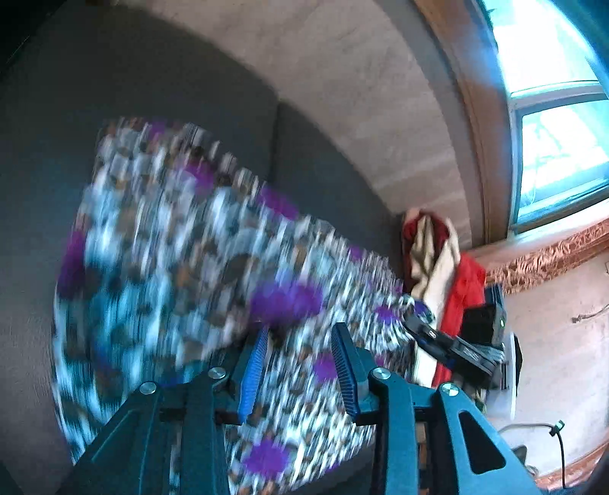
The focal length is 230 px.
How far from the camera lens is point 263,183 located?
0.856ft

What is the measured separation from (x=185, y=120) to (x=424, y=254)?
0.615 meters

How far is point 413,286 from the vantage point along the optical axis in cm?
57.2

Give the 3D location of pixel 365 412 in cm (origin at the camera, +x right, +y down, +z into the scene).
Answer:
(2.1, 5.0, 6.5)

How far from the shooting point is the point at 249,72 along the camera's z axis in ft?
0.976

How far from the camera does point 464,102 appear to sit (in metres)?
0.301

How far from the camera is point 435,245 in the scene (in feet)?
1.906

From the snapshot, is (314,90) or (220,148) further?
(314,90)

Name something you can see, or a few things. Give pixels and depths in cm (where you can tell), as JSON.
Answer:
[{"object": "cable", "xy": [560, 438]}, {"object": "window", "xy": [556, 114]}, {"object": "patterned ledge", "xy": [552, 259]}, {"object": "leopard-print garment", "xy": [183, 244]}, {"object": "beige wall", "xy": [362, 95], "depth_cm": 34.0}]

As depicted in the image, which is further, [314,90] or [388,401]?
[314,90]

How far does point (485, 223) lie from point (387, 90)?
57.5cm

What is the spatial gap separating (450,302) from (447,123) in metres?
0.444

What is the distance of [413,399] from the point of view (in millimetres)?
68

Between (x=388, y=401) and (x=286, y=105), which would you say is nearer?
(x=388, y=401)

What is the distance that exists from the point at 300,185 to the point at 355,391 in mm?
298

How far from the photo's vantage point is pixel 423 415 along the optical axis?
64mm

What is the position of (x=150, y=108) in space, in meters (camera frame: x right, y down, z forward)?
(-0.151, -0.156, 0.160)

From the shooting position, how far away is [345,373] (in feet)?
0.284
